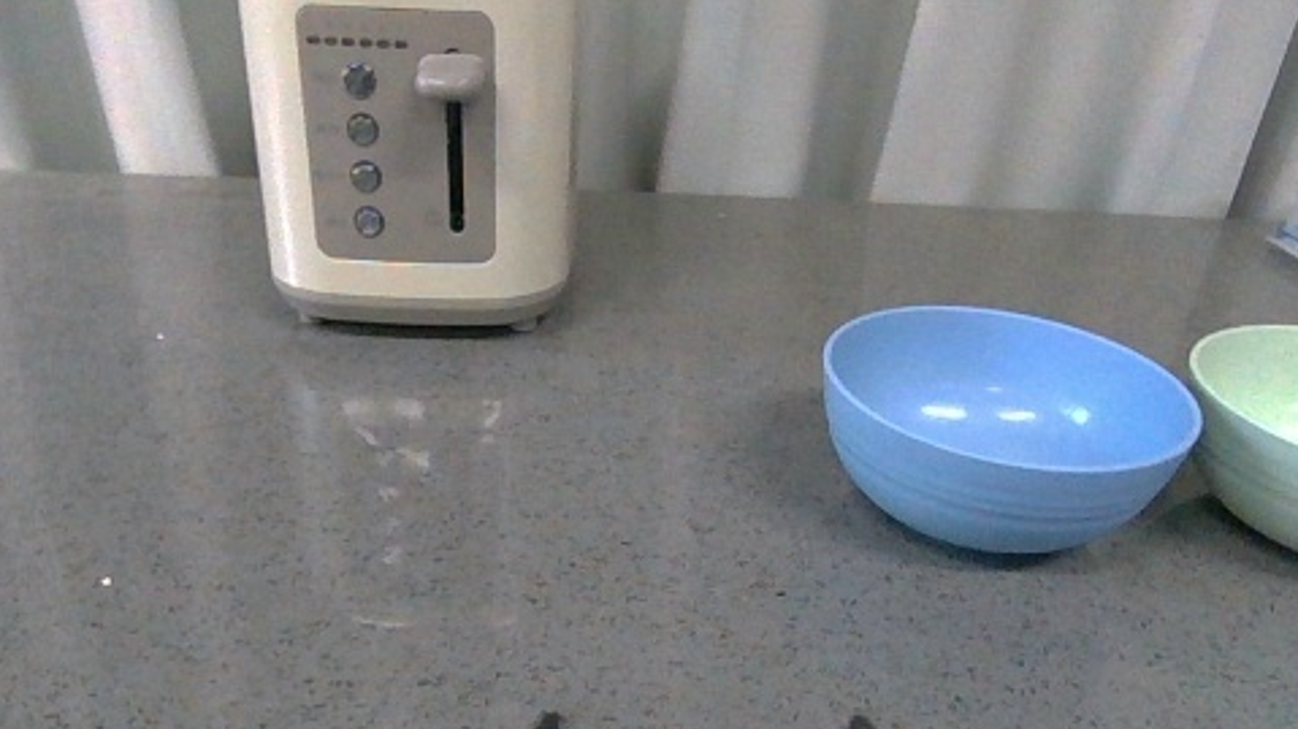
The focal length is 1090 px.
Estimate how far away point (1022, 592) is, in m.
0.376
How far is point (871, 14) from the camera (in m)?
0.729
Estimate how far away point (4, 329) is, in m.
0.538
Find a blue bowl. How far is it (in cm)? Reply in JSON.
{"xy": [1014, 434], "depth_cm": 44.1}
